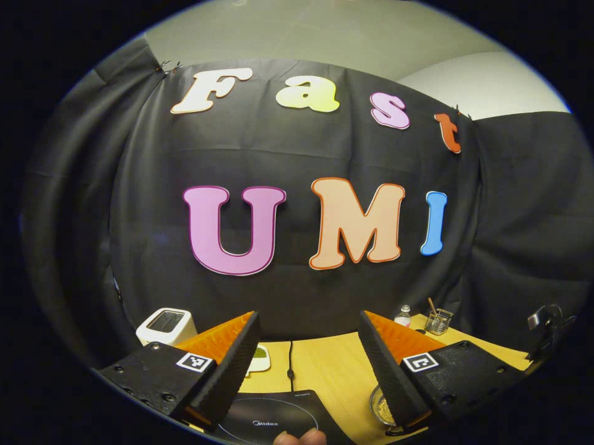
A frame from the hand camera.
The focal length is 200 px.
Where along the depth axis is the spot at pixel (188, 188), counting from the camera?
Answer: 0.518m
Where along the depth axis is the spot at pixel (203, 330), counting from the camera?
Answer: 0.545m
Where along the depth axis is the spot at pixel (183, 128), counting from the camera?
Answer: 0.511m
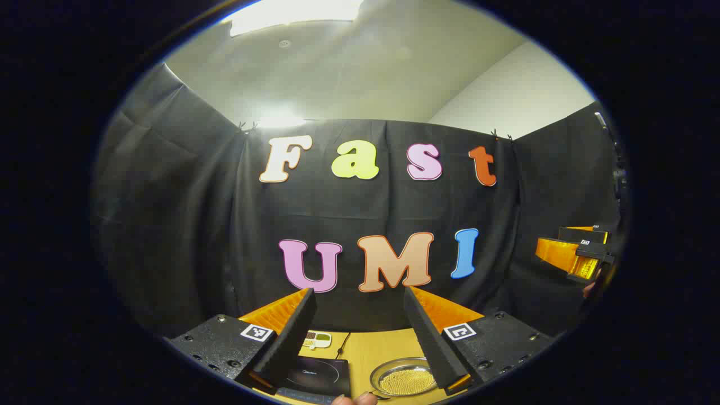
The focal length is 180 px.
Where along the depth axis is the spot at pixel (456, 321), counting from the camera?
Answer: 0.074m
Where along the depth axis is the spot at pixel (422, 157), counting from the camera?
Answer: 0.812m
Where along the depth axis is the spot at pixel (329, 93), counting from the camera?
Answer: 1.729m
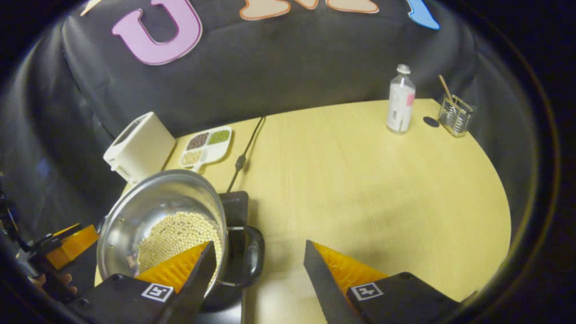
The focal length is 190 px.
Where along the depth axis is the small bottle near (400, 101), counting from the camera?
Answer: 0.330m
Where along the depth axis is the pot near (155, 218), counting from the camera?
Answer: 0.255m
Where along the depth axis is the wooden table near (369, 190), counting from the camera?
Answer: 0.313m
